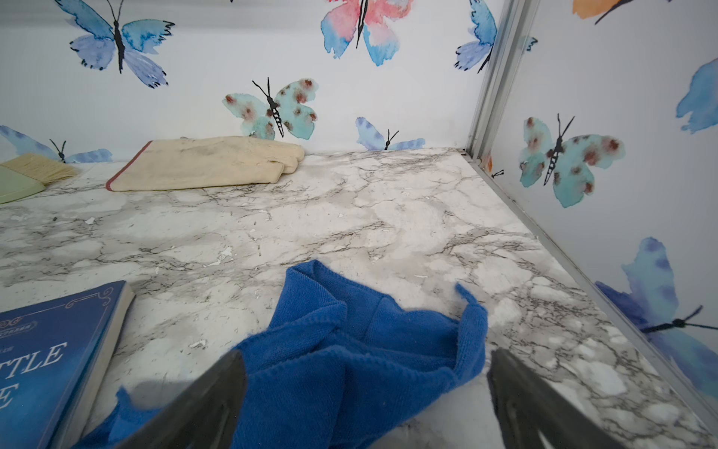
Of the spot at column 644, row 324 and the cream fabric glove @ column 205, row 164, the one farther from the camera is the cream fabric glove @ column 205, row 164.
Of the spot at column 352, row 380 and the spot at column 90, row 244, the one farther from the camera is the spot at column 90, row 244.
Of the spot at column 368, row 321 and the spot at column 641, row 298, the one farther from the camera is the spot at column 641, row 298.
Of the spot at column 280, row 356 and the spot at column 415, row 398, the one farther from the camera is the spot at column 280, row 356.
